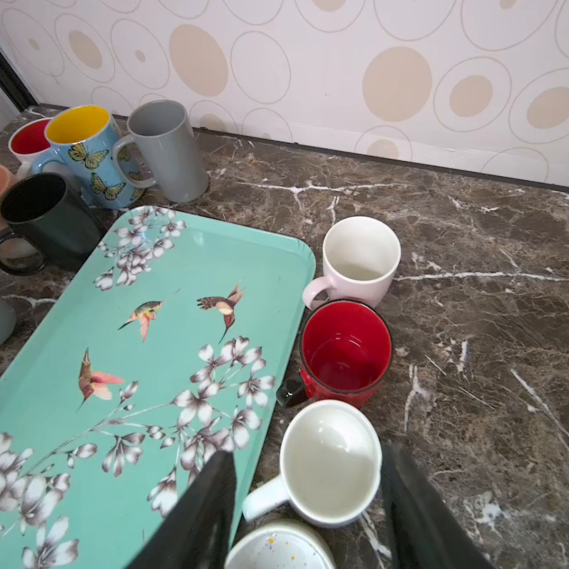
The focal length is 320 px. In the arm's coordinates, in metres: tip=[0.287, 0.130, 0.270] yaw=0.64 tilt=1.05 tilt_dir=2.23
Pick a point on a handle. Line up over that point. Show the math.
Handle: pixel (269, 494)
Spot straight below the gripper: (315, 493)
Offset right in the image: about -0.037 m
Offset up in the image: about -0.001 m
Image right, in the arm's axes = (cos(yaw), sin(yaw)) = (cos(0.64), sin(0.64)) = (0.802, 0.597)
Image up, in the arm's axes = (-sin(yaw), cos(yaw)) = (-0.597, 0.802)
Move = offset right * image right + offset up * image up = -0.037 * (0.802, 0.597) + (-0.001) * (-0.597, 0.802) = (-0.029, -0.023) m
New position = tip + move = (0.287, 0.130) + (-0.029, -0.023) = (0.258, 0.107) m
Distance to move = sqrt((-0.029)^2 + (-0.023)^2) = 0.037 m
Lined up before the move (within 0.02 m)? 0.037 >= 0.02, so no
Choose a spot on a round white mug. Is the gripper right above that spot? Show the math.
Round white mug: pixel (326, 481)
Spot straight below the gripper: (315, 493)
Offset right in the image: about 0.008 m
Offset up in the image: about 0.008 m
Image right, in the arm's axes = (cos(yaw), sin(yaw)) = (cos(0.64), sin(0.64)) = (0.802, 0.597)
Image up, in the arm's axes = (-sin(yaw), cos(yaw)) = (-0.597, 0.802)
Move = offset right * image right + offset up * image up = 0.008 * (0.802, 0.597) + 0.008 * (-0.597, 0.802) = (0.002, 0.011) m
New position = tip + move = (0.287, 0.130) + (0.002, 0.011) = (0.289, 0.141) m
Distance to move = sqrt(0.002^2 + 0.011^2) = 0.011 m
Lined up (within 0.02 m)? 0.011 < 0.02, so yes
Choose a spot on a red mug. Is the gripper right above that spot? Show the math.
Red mug: pixel (345, 338)
Spot straight below the gripper: (315, 493)
Offset right in the image: about 0.033 m
Offset up in the image: about 0.139 m
Image right, in the arm's axes = (cos(yaw), sin(yaw)) = (cos(0.64), sin(0.64)) = (0.802, 0.597)
Image up, in the arm's axes = (-sin(yaw), cos(yaw)) = (-0.597, 0.802)
Move = offset right * image right + offset up * image up = 0.033 * (0.802, 0.597) + 0.139 * (-0.597, 0.802) = (-0.057, 0.131) m
New position = tip + move = (0.287, 0.130) + (-0.057, 0.131) = (0.230, 0.261) m
Distance to move = sqrt((-0.057)^2 + 0.131^2) = 0.143 m
Lined up (within 0.02 m)? 0.143 >= 0.02, so no
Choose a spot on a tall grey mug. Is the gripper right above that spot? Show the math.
Tall grey mug: pixel (162, 137)
Spot straight below the gripper: (315, 493)
Offset right in the image: about -0.199 m
Offset up in the image: about 0.366 m
Image right, in the arm's axes = (cos(yaw), sin(yaw)) = (cos(0.64), sin(0.64)) = (0.802, 0.597)
Image up, in the arm's axes = (-sin(yaw), cos(yaw)) = (-0.597, 0.802)
Move = offset right * image right + offset up * image up = -0.199 * (0.802, 0.597) + 0.366 * (-0.597, 0.802) = (-0.378, 0.175) m
New position = tip + move = (0.287, 0.130) + (-0.378, 0.175) = (-0.091, 0.305) m
Distance to move = sqrt((-0.378)^2 + 0.175^2) = 0.417 m
Lined up (within 0.02 m)? 0.417 >= 0.02, so no
